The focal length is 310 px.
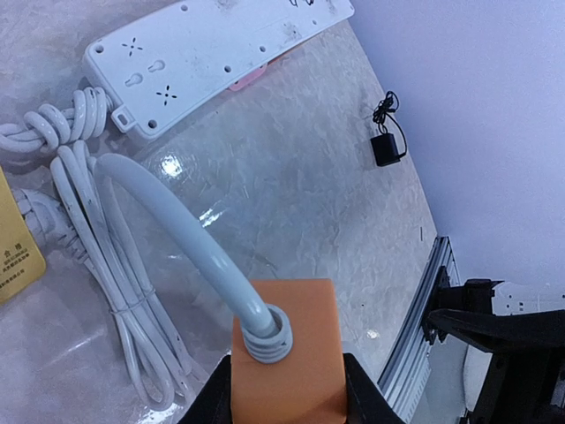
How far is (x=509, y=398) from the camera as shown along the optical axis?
4.82 inches

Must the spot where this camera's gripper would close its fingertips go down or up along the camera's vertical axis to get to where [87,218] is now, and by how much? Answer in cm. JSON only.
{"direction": "up", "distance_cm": 4.8}

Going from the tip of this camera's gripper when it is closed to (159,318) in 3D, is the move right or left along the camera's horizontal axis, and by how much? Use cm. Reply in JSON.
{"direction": "left", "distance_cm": 7.5}

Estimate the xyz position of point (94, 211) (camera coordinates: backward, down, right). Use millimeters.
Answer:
(-145, -1, -100)

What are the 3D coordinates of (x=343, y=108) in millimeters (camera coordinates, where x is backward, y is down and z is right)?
(-458, -161, 93)

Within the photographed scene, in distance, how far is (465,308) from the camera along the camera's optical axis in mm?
530

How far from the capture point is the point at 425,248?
1.986ft

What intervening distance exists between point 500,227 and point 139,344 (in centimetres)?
76.7

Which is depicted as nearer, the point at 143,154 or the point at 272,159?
the point at 143,154

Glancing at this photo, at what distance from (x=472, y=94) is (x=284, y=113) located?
0.468 metres

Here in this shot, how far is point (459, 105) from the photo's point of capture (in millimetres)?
574

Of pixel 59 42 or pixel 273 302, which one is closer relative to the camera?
pixel 273 302

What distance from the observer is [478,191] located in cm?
62.5

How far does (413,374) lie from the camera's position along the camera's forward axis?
472mm

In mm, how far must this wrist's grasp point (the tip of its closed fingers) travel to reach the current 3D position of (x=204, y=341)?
152

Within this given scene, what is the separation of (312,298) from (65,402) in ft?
0.594

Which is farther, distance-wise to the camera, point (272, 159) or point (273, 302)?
point (272, 159)

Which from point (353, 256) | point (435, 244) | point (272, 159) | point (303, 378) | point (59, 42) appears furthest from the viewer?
point (435, 244)

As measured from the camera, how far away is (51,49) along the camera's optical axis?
16.7 cm

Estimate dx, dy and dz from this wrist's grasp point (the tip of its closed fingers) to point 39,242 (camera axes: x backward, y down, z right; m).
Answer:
(-0.028, -0.036, -0.123)

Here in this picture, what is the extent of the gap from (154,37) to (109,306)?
179 mm

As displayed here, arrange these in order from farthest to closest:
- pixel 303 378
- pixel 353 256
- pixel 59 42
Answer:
pixel 353 256 → pixel 59 42 → pixel 303 378

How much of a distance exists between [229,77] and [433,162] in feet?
1.946

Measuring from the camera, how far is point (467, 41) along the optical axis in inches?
20.14

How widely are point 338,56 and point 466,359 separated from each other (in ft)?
2.800

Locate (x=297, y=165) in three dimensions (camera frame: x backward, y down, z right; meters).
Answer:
(-0.347, -0.053, 0.015)

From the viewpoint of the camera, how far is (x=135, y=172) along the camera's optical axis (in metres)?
0.073
